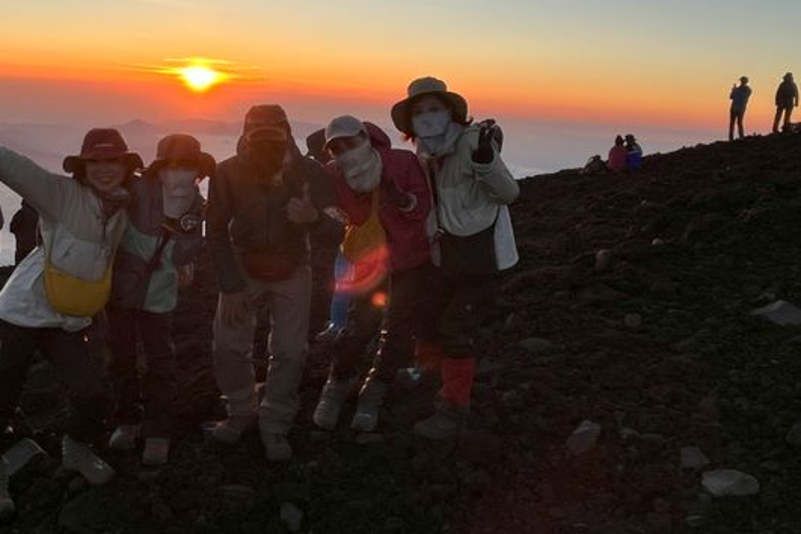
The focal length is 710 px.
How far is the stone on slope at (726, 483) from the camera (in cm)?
404.7
